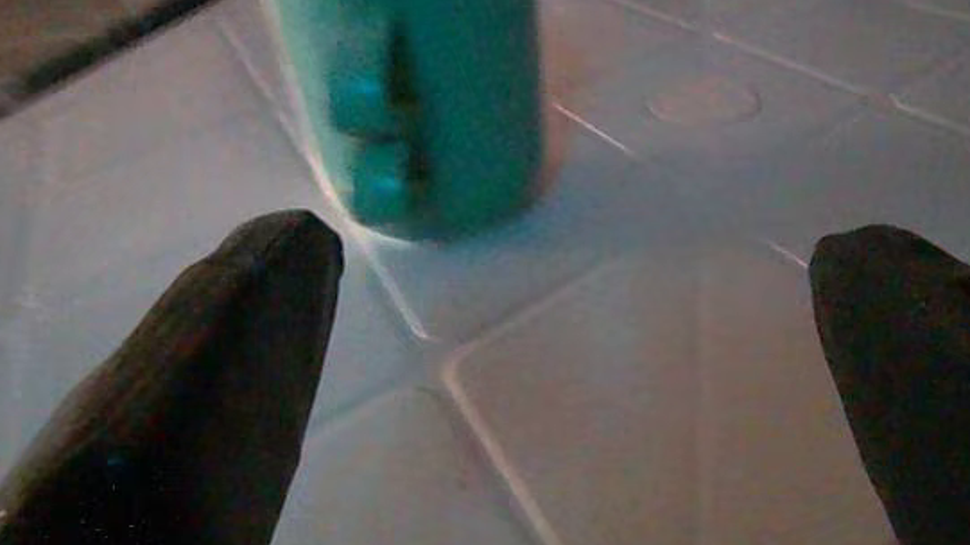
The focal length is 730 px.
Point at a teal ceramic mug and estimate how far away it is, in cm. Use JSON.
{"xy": [404, 8], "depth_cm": 18.8}
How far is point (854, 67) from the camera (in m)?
0.314
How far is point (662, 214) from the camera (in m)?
0.234
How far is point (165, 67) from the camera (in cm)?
43.1
